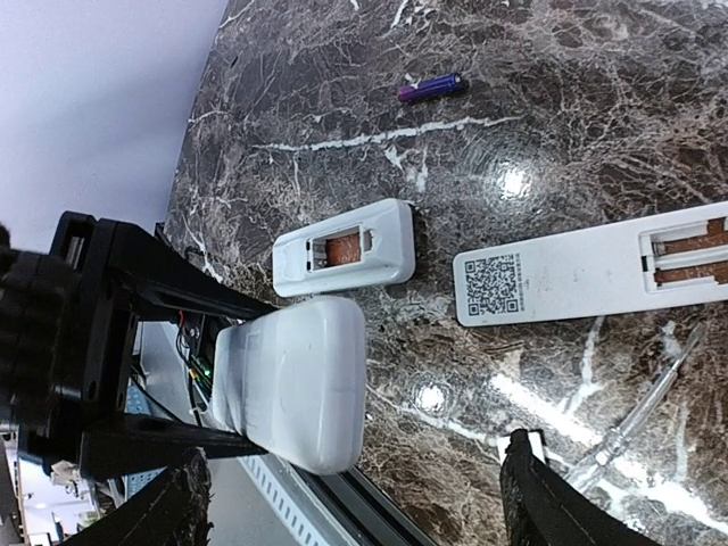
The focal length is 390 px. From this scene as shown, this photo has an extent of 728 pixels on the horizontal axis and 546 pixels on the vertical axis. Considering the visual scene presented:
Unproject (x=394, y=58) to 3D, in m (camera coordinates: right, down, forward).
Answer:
(0.028, -0.149, 0.242)

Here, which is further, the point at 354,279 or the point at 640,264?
the point at 354,279

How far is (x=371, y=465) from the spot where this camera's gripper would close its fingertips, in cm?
16.8

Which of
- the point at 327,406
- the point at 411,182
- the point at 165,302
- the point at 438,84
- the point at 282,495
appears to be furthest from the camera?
the point at 282,495

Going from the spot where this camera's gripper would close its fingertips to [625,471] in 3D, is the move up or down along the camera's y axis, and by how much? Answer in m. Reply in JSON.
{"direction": "down", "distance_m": 0.037}

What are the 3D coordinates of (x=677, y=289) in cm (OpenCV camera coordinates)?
(11.9, 0.6, 10.9)

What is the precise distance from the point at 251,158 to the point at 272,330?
0.939 ft

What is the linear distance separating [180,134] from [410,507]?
2.046 feet

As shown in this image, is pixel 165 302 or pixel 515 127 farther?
pixel 515 127

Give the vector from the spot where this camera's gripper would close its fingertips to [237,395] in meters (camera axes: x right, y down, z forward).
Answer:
(-0.053, 0.003, 0.071)

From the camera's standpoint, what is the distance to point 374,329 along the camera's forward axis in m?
0.247

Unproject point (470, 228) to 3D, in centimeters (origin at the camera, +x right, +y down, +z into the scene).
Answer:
(6.2, -2.4, 20.0)

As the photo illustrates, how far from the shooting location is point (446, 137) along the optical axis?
21.2 centimetres

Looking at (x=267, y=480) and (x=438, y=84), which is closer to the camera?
(x=438, y=84)

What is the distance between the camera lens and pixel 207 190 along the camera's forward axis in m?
0.462

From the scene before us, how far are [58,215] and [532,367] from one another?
0.690 meters

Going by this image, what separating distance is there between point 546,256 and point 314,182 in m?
0.198

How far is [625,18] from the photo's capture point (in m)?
0.131

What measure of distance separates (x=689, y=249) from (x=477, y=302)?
0.321ft

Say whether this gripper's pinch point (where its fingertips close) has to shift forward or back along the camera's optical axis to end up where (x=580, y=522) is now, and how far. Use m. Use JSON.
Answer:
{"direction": "back", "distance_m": 0.039}

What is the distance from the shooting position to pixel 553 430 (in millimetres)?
159

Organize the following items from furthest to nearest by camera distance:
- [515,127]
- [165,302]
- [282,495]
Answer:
[282,495] → [515,127] → [165,302]

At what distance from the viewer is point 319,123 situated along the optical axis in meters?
0.299

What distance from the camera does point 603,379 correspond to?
0.472 feet

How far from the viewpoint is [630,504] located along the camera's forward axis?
0.124 meters

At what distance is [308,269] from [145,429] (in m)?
0.155

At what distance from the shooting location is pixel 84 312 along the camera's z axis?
4.69 inches
